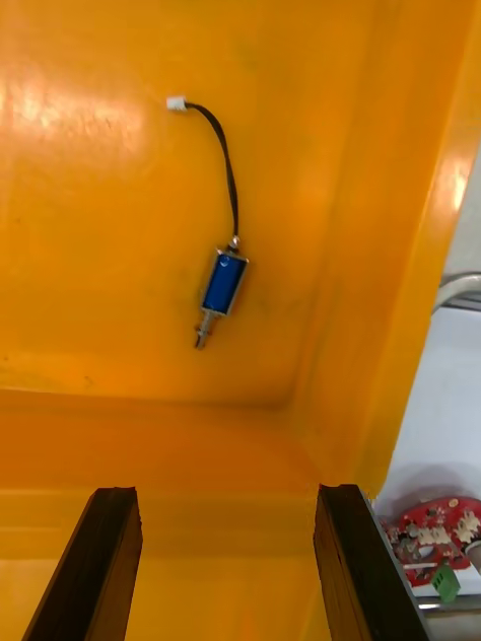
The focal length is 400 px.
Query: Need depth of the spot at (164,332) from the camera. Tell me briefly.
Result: About 19.9 centimetres.
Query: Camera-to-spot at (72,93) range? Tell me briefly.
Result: Around 16.3 centimetres.
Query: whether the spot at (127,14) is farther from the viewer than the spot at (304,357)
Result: nope
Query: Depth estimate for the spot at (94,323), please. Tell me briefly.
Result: Depth: 19.1 centimetres.
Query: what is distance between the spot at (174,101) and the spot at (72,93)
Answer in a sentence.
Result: My estimate is 4.3 centimetres.
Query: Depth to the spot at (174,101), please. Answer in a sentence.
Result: I'd estimate 16.7 centimetres.
